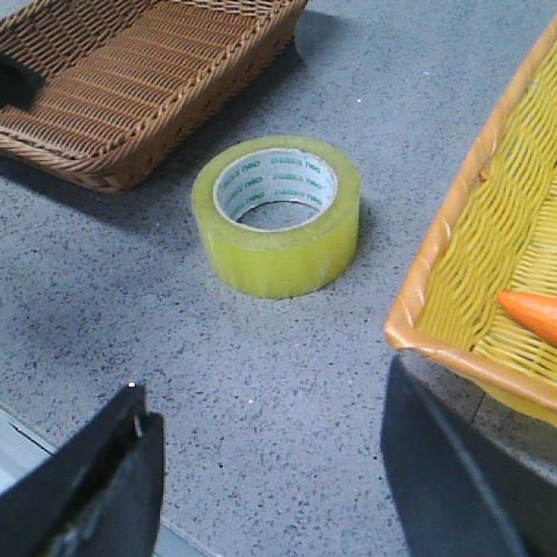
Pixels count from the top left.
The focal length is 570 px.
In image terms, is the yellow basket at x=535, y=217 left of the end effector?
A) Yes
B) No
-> B
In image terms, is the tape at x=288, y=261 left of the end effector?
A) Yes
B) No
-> B
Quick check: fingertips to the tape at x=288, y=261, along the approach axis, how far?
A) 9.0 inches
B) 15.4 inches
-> A
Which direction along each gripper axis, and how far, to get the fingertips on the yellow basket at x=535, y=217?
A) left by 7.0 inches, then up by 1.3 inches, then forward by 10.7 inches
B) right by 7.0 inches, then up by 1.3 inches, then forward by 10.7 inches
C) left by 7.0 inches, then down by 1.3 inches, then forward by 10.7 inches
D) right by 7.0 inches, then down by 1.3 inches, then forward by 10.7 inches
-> D
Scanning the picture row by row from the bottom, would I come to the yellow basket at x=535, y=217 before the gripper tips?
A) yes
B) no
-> B
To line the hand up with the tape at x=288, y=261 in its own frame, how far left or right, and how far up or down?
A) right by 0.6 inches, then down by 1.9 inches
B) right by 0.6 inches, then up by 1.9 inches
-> A
